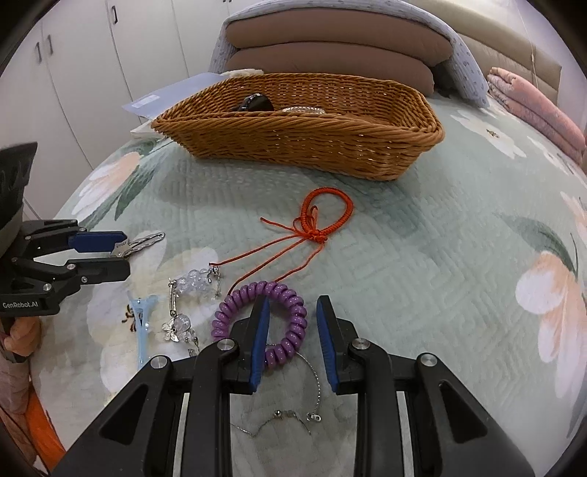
Do you see a light blue clip anywhere? Return a boolean.

True

